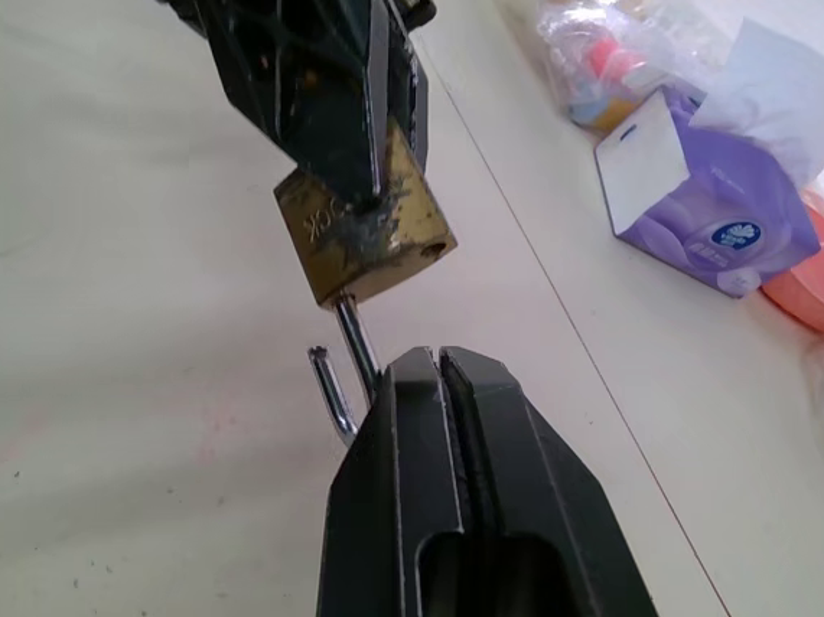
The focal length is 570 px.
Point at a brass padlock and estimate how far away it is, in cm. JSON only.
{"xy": [352, 252], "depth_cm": 9.8}
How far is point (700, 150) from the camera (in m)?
0.32
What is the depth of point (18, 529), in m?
0.13
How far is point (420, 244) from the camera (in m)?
0.09
